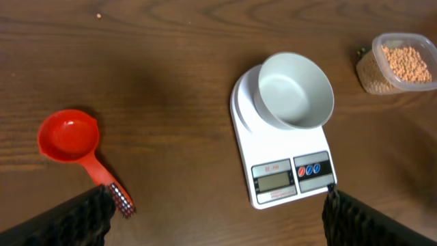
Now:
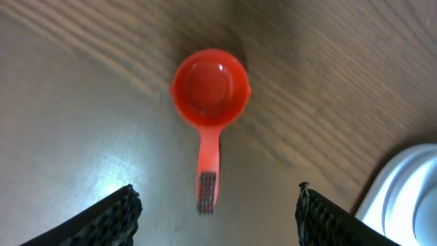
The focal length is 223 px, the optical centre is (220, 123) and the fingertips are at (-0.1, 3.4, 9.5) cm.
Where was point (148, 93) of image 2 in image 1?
[37, 168]
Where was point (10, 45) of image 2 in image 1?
out of view
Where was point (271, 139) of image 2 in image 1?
[142, 140]
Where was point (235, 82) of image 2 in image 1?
[86, 124]
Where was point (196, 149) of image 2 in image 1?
[85, 173]
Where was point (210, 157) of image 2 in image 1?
[99, 174]
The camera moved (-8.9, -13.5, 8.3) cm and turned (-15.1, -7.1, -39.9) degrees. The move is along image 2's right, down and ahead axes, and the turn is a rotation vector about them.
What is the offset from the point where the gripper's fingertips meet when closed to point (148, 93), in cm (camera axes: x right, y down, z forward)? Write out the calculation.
Same point in image 1: (37, 168)
Lens distortion: small
Without the rotation = (37, 168) rotated by (15.1, 7.1, 39.9) degrees = (102, -2)
Disparity in y = -2 - 93 = -95 px
Pixels from centre = -2 - 123 = -125 px
Depth = (focal length * move down - pixels from centre * move ahead) / disparity = (223 * (-13.5) - (-125) * 8.3) / (-95) = (-3010.5 - (-1037.5)) / (-95) = -1973 / (-95) = 20.8 cm
Right of the camera = (x - centre x) * depth / focal length = (148 - 220) * 20.8 / 223 = -6.7 cm
Down from the camera = (y - centre y) * depth / focal length = (93 - 123) * 20.8 / 223 = -2.8 cm
From the fingertips = (right, down, depth) - fingertips = (-6.7, -2.8, 20.8) - (-0.1, 3.4, 9.5) = (-6.6, -6.2, 11.3) cm
Between the fingers? no
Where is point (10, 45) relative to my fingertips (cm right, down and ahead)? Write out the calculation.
Same point in image 1: out of view, so can't triangulate
Depth ~ 17.9 cm
Right of the camera ~ -17.1 cm
Down from the camera ~ -6.3 cm
From the fingertips = (right, down, depth) - fingertips = (-17.1, -6.3, 17.9) - (-0.1, 3.4, 9.5) = (-17.0, -9.7, 8.4) cm
Between the fingers? no
